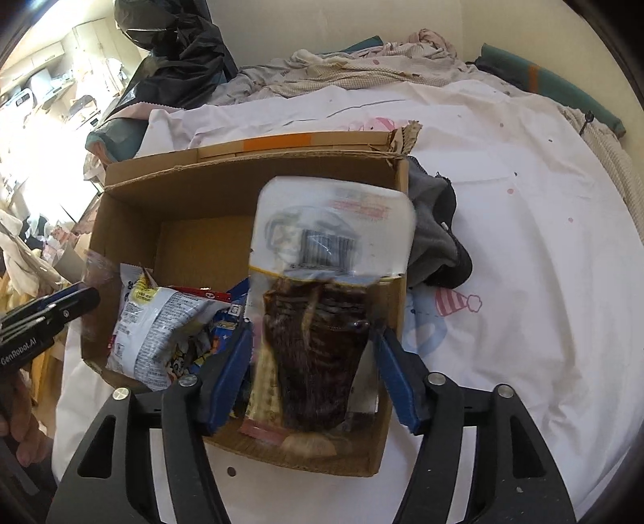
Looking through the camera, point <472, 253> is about 9.2 inches away.
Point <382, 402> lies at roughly 4.4 inches from the camera.
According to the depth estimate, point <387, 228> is 4.1 inches from the camera.
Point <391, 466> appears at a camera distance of 5.9 inches.
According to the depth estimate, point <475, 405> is 2.4 inches from the camera.
